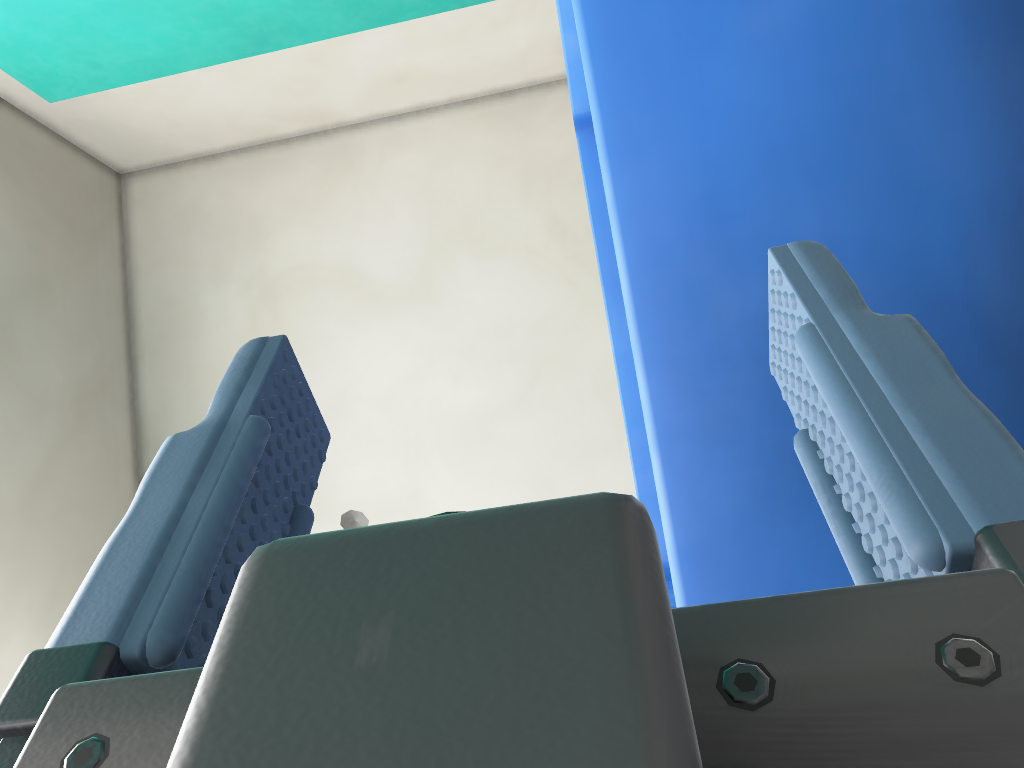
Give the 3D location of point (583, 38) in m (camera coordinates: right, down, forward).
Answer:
(0.019, -0.090, 0.201)

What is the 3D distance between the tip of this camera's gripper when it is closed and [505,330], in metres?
2.013

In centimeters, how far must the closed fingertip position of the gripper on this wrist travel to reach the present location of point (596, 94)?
8.0

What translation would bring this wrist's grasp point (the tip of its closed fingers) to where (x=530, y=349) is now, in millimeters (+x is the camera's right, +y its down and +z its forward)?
(48, -89, 1989)

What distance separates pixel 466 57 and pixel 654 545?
87.49 inches

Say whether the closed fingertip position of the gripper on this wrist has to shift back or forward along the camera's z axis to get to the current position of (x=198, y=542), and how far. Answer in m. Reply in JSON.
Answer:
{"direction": "back", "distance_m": 0.048}

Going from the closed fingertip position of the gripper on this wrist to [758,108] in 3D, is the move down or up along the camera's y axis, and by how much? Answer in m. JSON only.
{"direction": "up", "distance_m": 0.061}

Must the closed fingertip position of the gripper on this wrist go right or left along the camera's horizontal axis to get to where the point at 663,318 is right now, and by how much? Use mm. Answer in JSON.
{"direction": "right", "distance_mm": 33}

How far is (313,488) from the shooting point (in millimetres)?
155

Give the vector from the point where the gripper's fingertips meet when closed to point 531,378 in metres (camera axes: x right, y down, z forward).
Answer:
(0.050, -0.008, 1.976)

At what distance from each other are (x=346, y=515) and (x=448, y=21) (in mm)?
2081

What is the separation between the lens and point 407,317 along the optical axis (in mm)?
2215

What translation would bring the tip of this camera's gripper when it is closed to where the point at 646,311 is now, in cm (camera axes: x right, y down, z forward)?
(2.9, -1.0, 2.8)

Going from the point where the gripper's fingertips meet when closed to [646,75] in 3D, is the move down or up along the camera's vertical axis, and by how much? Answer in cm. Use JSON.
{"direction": "up", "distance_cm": 7.1}

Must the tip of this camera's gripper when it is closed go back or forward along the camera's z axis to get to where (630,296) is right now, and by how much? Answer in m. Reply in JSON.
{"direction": "forward", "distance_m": 0.030}

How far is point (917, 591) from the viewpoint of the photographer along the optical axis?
6.9 cm

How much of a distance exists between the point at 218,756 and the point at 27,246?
2.315 m

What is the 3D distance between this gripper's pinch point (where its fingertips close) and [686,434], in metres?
0.047

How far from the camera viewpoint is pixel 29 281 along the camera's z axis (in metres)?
1.961

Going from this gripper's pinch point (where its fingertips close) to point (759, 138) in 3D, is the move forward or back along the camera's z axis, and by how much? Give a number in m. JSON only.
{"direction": "forward", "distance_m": 0.031}
